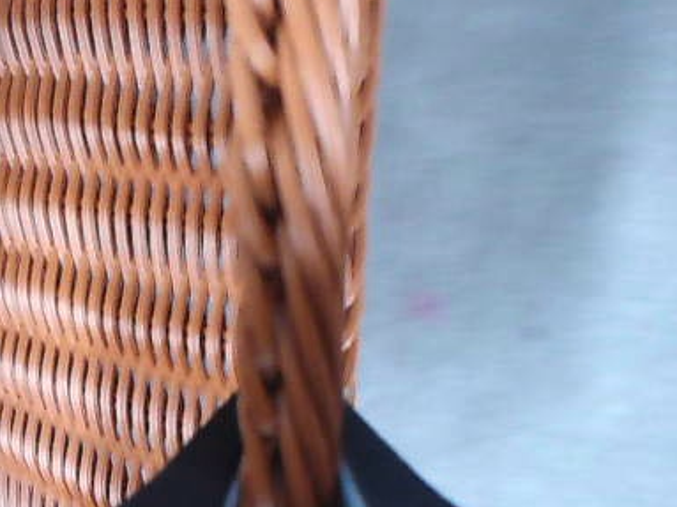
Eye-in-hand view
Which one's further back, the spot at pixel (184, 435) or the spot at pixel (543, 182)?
The spot at pixel (543, 182).
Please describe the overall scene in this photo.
A brown woven wicker object fills the left side of the view, with a thick braided rim running from top to bottom. To its right is a plain, pale blue-grey surface that appears blurred. Dark angular pieces are visible at the bottom edge.
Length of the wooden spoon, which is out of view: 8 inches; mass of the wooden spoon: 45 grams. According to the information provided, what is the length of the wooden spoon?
8 inches
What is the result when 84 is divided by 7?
12
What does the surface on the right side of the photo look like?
It is a mostly plain, pale blue-grey surface with a faint pink spot.
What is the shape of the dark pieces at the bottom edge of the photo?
They are roughly triangular, with slanted edges.
